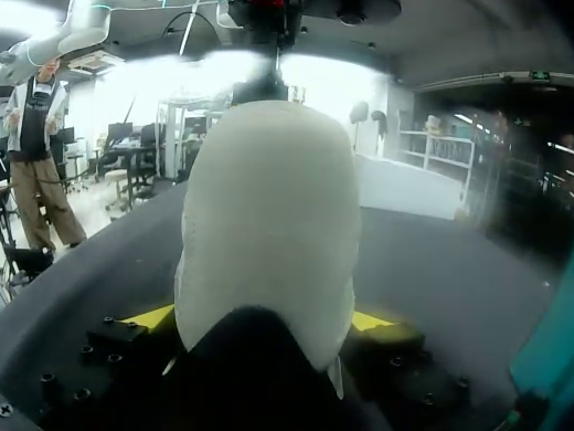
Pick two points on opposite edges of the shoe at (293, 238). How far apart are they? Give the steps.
True size ≈ 5.6 cm
Edges: (181, 226), (358, 246)
Size in pixels = √((358 - 181)² + (246 - 226)²) = 178 px
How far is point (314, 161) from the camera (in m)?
0.061
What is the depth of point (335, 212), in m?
0.065
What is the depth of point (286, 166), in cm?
6.1
